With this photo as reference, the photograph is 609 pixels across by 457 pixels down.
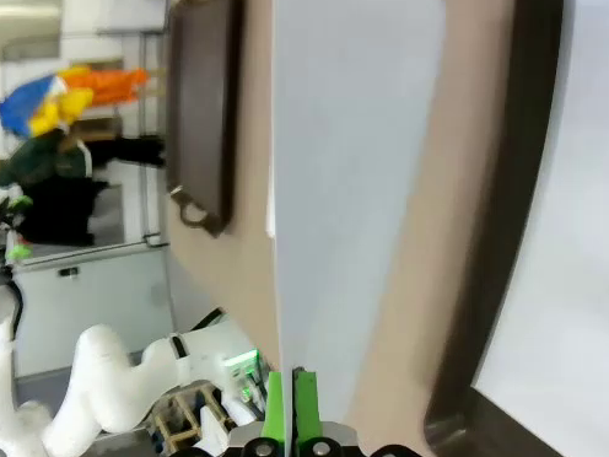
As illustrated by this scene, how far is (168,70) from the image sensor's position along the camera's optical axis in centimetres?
78.8

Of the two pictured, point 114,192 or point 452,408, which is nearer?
point 452,408

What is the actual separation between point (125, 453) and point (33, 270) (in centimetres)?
203.6

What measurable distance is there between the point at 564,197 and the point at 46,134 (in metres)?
3.600

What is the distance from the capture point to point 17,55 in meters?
3.224

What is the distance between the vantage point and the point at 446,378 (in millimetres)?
308

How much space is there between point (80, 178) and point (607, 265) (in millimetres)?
4037

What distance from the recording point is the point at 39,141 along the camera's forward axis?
3002mm

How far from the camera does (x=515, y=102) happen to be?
0.791 feet

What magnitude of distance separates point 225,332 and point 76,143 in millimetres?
2969

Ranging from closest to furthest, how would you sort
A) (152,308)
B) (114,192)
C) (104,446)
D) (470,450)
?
(470,450)
(104,446)
(114,192)
(152,308)

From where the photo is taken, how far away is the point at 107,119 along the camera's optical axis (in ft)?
12.759

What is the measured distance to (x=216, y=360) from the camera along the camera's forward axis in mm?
918

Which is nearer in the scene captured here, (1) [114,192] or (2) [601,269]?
(2) [601,269]

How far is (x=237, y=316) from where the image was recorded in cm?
70.3

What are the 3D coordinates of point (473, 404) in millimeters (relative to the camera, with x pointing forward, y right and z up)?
(309, 133, -134)

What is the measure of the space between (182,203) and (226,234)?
0.537ft

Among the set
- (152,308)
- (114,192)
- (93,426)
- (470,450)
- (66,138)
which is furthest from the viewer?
(152,308)

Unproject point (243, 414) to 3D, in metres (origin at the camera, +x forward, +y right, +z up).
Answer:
(1.097, -0.160, -0.491)

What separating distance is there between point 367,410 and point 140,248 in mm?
4384

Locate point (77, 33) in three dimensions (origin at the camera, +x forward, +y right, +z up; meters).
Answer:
(3.433, -2.041, 1.832)

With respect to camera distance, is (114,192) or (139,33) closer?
(139,33)

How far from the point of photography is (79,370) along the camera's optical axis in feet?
2.707
